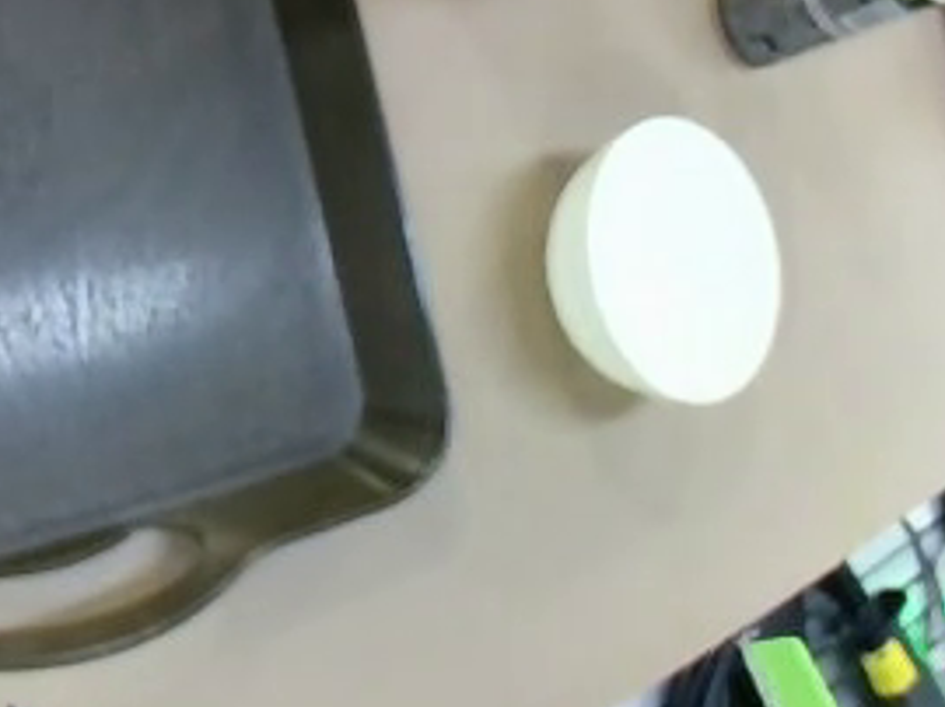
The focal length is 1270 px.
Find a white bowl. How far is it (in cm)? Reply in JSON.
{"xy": [663, 232], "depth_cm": 51.1}
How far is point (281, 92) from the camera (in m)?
0.458
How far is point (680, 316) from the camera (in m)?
0.512
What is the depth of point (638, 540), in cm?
52.3
